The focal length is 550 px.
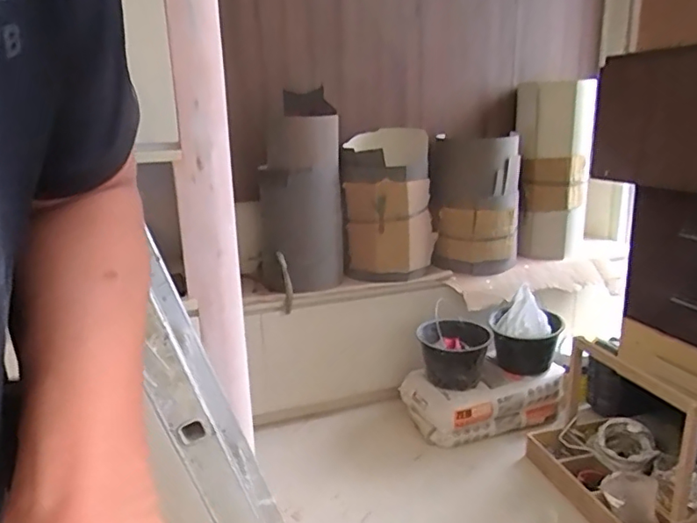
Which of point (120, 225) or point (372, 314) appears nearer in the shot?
point (120, 225)

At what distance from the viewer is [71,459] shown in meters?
0.24

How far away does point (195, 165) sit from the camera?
1.09 m

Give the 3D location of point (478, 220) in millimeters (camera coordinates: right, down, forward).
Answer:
(468, -146, 1961)

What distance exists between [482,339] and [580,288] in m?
0.43

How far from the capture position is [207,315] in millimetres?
1145

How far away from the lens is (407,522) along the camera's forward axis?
1.54m

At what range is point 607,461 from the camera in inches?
63.87

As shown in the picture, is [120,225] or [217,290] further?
[217,290]

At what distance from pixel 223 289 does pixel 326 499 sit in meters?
0.74

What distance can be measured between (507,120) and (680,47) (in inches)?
34.67

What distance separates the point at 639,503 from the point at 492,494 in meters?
0.41

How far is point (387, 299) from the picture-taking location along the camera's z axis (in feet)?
6.54

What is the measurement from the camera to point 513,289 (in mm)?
2005

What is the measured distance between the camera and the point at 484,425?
1829mm

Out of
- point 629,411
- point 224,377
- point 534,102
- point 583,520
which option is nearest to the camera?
point 224,377

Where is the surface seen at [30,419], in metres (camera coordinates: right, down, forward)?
(-0.149, 0.074, 0.255)

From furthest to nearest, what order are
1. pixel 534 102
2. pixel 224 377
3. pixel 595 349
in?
pixel 534 102 > pixel 595 349 > pixel 224 377

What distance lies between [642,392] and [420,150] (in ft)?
3.52

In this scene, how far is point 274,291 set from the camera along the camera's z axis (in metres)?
1.87

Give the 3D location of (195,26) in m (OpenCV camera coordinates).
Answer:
(-0.295, -0.452, 1.052)

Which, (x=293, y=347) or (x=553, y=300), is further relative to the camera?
(x=553, y=300)

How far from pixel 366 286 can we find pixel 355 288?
0.131ft
